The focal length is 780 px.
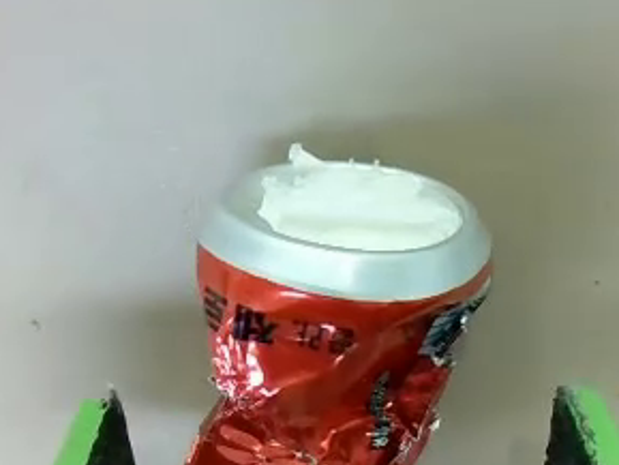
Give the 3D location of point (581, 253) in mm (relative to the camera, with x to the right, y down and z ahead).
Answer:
(61, 5, 168)

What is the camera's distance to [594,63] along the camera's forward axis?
0.509 ft

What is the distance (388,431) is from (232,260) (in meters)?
0.046

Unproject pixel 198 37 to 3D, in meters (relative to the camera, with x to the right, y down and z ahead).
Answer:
(-0.023, -0.040, 0.157)

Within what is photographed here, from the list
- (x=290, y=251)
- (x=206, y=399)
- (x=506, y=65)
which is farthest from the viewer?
(x=206, y=399)

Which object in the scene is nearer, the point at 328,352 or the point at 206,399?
the point at 328,352

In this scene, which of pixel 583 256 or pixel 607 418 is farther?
pixel 583 256

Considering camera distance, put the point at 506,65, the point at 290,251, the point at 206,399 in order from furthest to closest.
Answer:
the point at 206,399 > the point at 506,65 > the point at 290,251

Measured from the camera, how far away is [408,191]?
130 millimetres

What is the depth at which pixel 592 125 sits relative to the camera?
0.159m

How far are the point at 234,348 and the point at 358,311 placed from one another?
23 mm

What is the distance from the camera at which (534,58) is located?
0.155 m

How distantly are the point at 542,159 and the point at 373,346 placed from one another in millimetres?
63

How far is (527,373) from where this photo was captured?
0.177m

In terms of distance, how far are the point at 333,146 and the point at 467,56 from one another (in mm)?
34

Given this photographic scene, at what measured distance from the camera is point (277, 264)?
12.2 cm

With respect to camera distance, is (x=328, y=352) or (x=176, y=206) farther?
(x=176, y=206)

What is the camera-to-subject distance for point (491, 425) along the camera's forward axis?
18.2 centimetres

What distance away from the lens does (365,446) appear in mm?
141

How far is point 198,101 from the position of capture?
16.1cm

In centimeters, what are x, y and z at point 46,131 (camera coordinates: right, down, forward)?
(-5.8, -2.2, 16.4)

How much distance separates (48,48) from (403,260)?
0.299 ft

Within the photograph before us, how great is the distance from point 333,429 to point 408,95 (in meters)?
0.070
